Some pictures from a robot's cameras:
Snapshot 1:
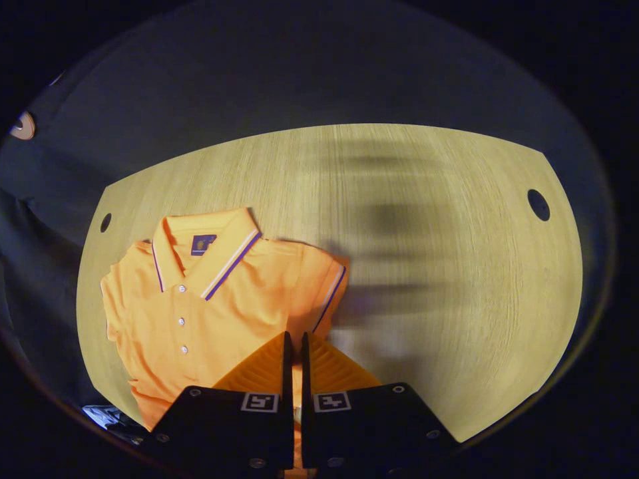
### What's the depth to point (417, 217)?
Approx. 212 millimeters

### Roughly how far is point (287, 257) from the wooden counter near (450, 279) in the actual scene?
Approx. 172 millimeters

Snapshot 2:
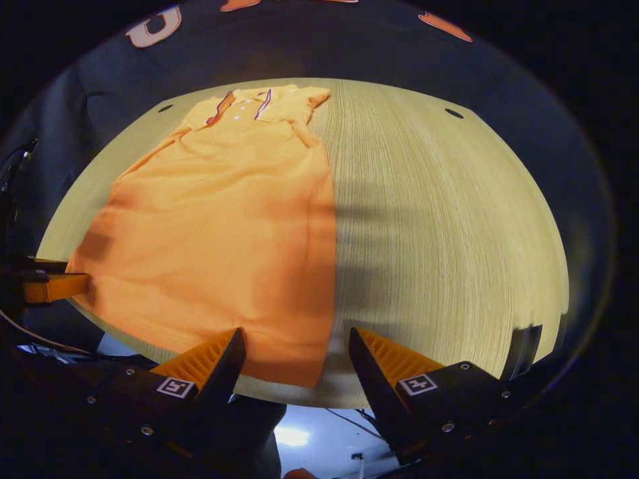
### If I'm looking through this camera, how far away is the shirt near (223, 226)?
Approx. 179 millimeters

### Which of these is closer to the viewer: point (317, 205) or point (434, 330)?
Point (434, 330)

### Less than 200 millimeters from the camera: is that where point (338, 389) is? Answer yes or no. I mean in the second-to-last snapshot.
Yes

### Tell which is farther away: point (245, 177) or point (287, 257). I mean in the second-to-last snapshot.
Point (245, 177)

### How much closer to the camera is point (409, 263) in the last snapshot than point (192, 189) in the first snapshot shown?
107 millimeters

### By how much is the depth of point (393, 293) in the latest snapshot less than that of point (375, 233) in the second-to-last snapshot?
53 millimeters

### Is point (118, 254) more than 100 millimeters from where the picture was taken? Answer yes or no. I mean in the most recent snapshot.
Yes

